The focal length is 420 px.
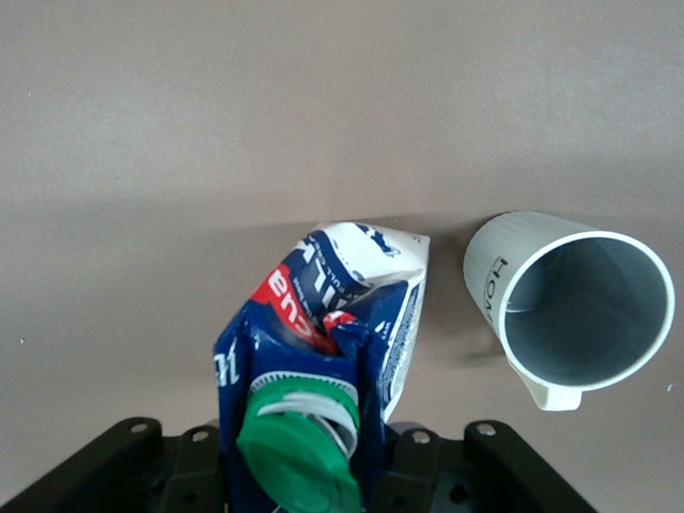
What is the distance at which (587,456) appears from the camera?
1.072 feet

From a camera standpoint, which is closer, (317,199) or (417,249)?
(417,249)

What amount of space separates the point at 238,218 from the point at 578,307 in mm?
233

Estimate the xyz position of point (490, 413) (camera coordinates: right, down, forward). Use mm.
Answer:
(113, 119, 322)

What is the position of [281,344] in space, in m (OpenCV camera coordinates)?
(-0.017, 0.023, 0.112)

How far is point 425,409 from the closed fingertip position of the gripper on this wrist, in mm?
185

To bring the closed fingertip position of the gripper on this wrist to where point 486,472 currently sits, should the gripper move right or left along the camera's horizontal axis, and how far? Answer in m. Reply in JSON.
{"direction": "right", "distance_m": 0.044}

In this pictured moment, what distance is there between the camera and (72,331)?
327 millimetres

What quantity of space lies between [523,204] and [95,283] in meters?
0.319

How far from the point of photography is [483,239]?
10.35 inches

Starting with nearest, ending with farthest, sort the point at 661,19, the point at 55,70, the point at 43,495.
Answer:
the point at 43,495 → the point at 661,19 → the point at 55,70

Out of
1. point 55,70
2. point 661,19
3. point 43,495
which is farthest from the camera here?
point 55,70

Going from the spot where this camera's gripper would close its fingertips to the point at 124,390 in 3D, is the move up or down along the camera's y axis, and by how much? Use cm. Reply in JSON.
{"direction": "down", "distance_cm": 4.4}

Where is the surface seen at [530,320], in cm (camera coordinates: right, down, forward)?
(12.6, 4.0, 28.0)

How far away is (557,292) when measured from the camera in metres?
0.279

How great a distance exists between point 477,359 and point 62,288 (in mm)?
323

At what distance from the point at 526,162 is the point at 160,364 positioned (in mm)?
311

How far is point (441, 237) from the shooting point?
11.40 inches

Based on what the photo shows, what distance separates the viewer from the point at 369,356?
11.3 cm

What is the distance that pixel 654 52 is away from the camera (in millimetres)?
253

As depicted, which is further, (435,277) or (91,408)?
(91,408)

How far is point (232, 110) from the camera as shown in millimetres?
277

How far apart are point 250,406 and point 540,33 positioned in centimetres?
27.4

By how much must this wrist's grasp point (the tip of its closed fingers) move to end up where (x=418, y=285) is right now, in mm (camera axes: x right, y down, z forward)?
(38, -53, -9)

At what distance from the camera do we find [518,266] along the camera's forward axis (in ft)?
0.637

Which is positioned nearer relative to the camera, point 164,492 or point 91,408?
point 164,492

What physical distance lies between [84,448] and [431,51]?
267 millimetres
